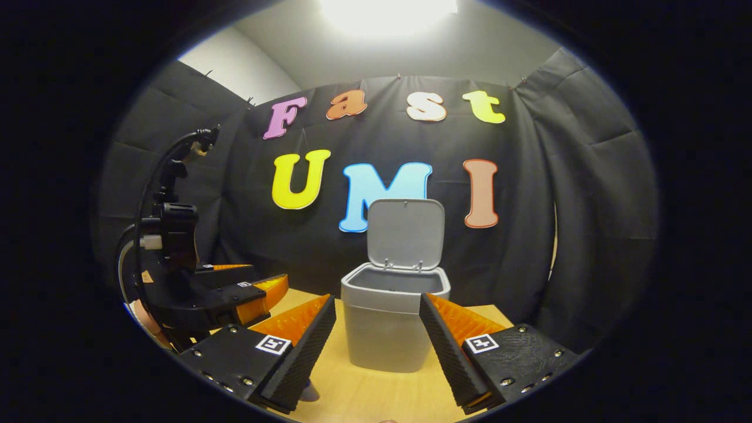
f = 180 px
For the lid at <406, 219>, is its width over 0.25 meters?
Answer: No
